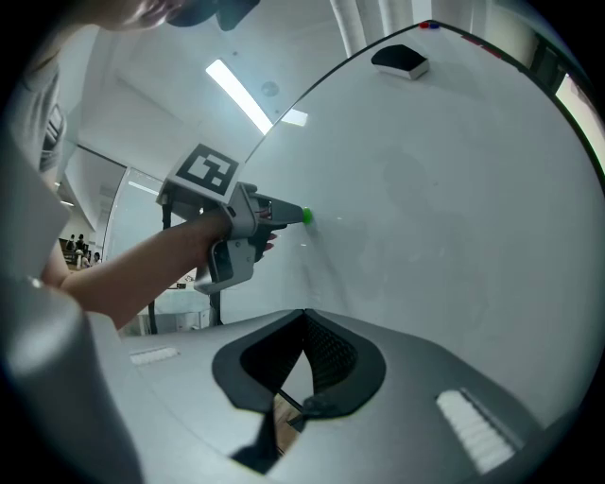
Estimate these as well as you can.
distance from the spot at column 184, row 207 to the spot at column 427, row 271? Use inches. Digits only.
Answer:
11.5
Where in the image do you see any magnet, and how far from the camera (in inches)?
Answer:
column 305, row 215, 10.3 inches
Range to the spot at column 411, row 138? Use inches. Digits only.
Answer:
5.5
